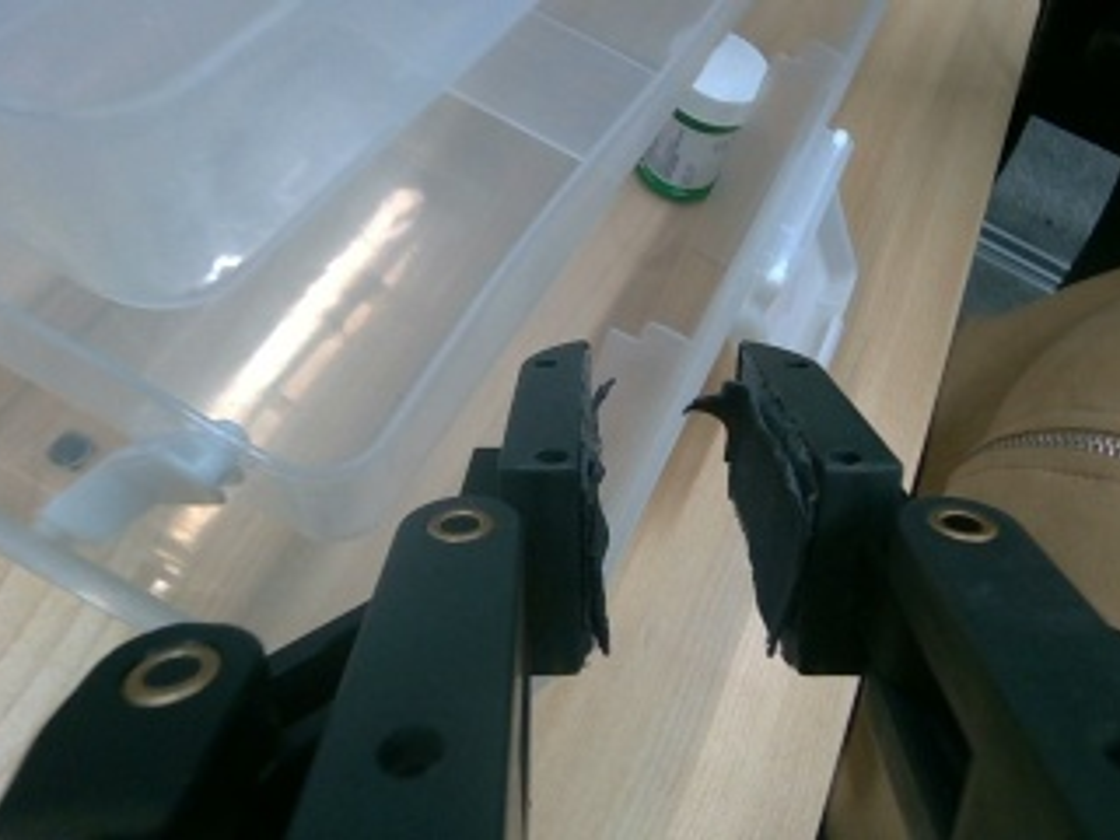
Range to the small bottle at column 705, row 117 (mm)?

284 millimetres

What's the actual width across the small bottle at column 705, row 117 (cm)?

2.5 centimetres

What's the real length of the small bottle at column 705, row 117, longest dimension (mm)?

63 millimetres

